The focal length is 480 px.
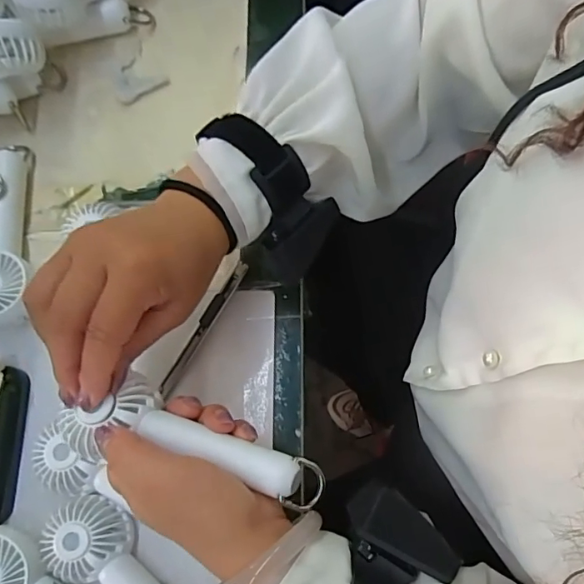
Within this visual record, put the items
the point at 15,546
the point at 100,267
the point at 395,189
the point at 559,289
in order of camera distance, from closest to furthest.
the point at 559,289
the point at 100,267
the point at 15,546
the point at 395,189

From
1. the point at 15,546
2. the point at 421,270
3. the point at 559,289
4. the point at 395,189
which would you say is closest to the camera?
the point at 559,289

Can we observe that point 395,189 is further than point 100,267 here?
Yes

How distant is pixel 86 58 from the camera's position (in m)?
0.51

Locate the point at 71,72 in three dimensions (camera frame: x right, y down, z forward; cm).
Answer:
(-18.9, -18.2, 50.3)

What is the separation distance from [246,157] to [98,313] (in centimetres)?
13.4

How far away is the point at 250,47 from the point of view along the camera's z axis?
0.50 meters

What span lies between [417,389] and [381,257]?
0.40 meters

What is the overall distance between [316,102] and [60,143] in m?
0.26

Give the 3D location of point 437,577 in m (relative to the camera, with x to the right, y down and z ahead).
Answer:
(0.083, 0.162, 0.241)

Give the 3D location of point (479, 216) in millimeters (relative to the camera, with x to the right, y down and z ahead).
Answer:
(99, -37, 257)

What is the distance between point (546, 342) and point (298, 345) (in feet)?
0.67

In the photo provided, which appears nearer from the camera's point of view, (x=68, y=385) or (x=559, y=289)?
(x=559, y=289)

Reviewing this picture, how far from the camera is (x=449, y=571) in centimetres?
24.5

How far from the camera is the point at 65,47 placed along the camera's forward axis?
1.671 ft

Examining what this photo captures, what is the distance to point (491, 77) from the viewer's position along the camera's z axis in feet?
1.04

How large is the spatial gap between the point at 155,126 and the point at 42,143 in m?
0.10

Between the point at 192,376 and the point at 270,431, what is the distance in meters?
0.07

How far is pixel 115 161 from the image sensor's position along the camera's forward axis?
462 mm

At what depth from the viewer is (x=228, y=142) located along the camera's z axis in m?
0.34

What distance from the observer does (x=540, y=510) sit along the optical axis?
0.595 feet

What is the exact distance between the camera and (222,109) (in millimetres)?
470

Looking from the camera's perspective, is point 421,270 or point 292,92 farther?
point 421,270
